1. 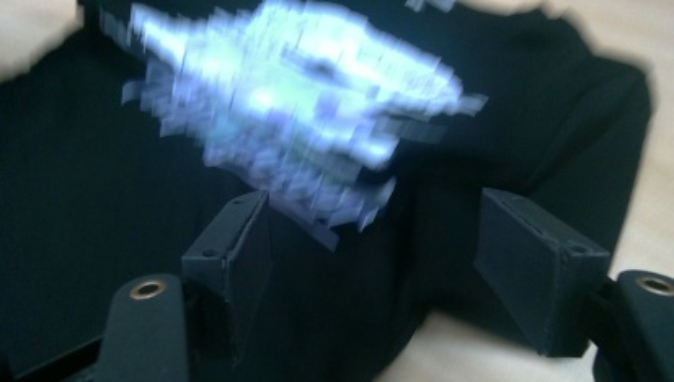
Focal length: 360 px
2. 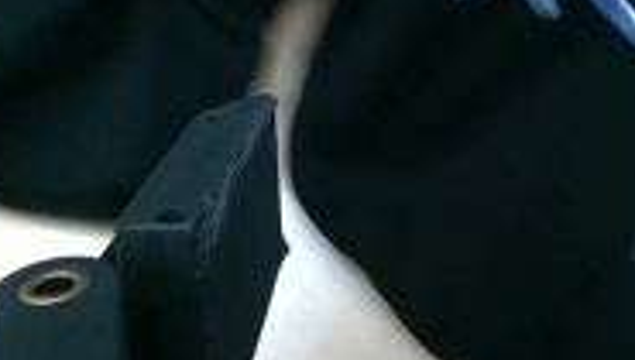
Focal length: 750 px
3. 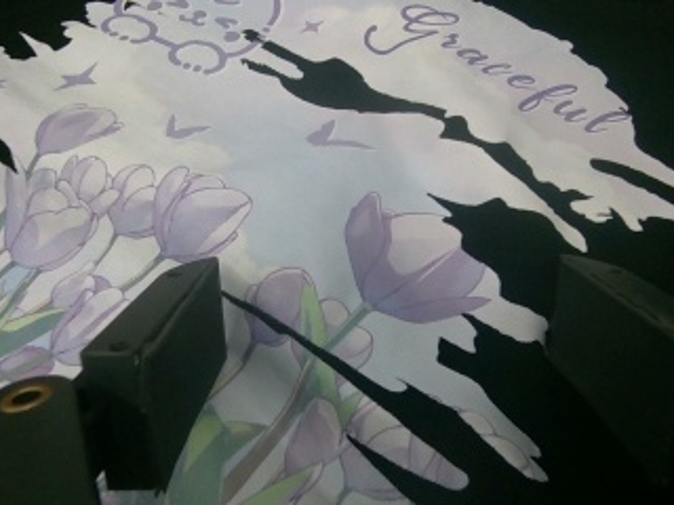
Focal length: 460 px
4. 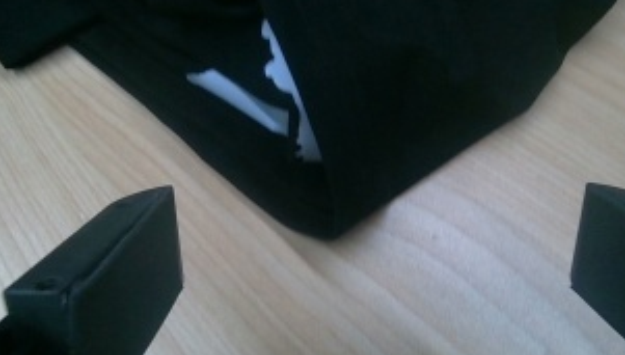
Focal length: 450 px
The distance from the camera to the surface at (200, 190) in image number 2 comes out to eighty-five millimetres.
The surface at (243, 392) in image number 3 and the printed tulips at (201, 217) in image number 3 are forty-eight millimetres apart.
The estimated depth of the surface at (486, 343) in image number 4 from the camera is one hundred thirty-four millimetres.
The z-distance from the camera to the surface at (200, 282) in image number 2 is seventy-nine millimetres.
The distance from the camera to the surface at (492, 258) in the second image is one hundred sixty-one millimetres.
